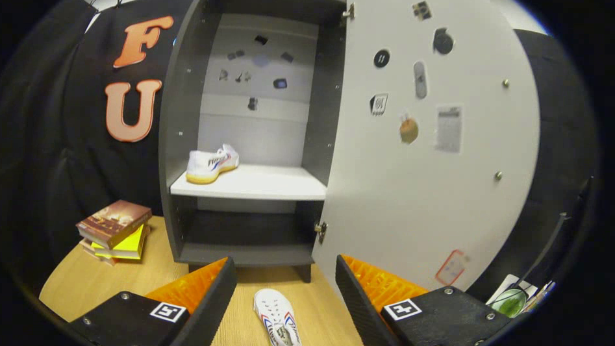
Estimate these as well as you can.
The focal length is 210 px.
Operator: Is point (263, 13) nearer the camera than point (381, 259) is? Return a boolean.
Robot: false
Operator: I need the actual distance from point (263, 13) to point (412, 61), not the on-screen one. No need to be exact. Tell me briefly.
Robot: Going straight from point (263, 13) to point (412, 61) covers 24 in.
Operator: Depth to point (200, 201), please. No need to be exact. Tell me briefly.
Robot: Point (200, 201) sits 25 in from the camera.
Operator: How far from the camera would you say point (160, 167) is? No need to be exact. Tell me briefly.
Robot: The range from the camera to point (160, 167) is 13 in.
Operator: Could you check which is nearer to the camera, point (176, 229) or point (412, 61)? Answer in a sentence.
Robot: In this photo, of point (176, 229) and point (412, 61), the one closer to the camera is point (412, 61).
